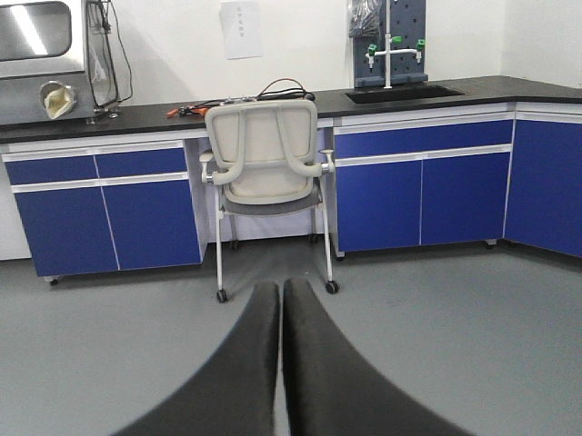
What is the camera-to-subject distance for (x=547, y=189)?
1937 millimetres

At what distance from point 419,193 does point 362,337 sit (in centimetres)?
75.7

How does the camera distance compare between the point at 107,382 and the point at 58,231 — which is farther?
the point at 58,231

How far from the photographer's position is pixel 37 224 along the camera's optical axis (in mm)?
2069

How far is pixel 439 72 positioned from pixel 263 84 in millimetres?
980

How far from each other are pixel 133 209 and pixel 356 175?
1.036m

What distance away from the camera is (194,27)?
234.2 cm

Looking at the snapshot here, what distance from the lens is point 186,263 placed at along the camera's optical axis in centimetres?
219.2

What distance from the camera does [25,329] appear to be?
1877mm

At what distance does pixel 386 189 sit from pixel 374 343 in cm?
73.6

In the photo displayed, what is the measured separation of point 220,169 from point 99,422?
3.136 ft

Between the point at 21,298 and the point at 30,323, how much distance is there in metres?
0.304

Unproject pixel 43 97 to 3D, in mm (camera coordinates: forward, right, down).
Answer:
(2106, -1107, -474)

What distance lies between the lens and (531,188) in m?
1.992

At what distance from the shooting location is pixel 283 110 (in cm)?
163.9

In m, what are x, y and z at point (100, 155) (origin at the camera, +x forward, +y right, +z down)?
(1.929, -0.771, -0.185)

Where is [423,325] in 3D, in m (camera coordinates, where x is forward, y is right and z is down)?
(1.713, 0.546, 0.485)

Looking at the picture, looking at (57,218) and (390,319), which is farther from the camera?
(57,218)

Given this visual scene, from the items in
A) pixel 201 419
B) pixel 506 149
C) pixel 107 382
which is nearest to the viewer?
pixel 201 419

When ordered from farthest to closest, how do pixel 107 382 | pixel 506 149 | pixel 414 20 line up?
1. pixel 414 20
2. pixel 506 149
3. pixel 107 382

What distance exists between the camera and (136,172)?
6.494ft

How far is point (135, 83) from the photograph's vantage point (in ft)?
8.036

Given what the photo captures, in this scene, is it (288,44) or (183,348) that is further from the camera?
(288,44)
